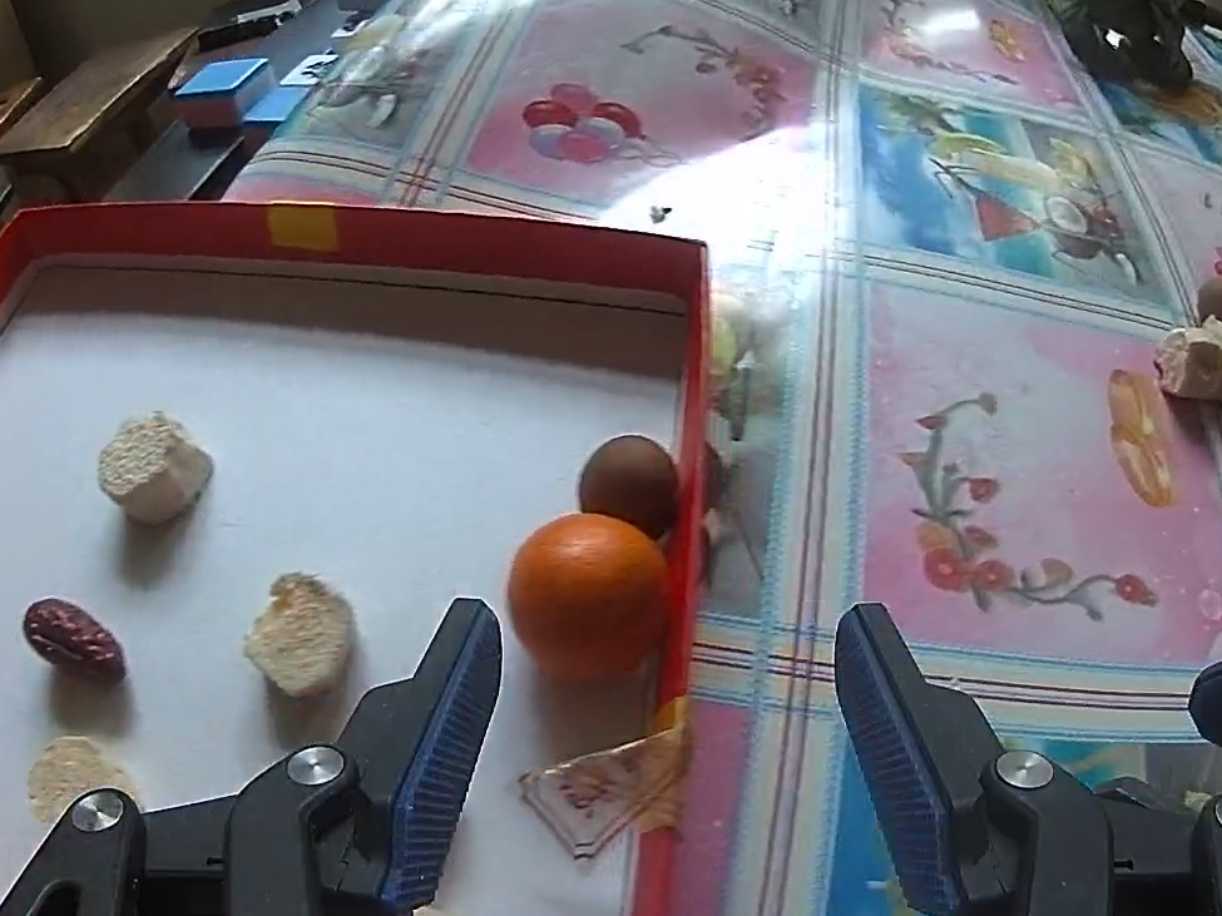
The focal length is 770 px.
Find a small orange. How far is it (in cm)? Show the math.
Location: (587, 583)
Opposite edges: (588, 514), (588, 681)
Size in the image = 681 - 514 = 167 px
Physical size ≈ 3.4 cm
Depth = focal length · physical size / size in the image = 770 · 3.4 / 167 = 15.7 cm
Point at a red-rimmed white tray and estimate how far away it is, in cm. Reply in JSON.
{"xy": [399, 391], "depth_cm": 20.4}
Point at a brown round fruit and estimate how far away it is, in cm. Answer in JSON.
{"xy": [628, 481], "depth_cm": 16.9}
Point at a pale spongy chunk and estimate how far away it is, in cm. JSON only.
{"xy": [156, 470], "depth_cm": 16.0}
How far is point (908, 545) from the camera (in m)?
0.193
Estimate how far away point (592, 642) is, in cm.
14.8
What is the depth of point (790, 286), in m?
0.247
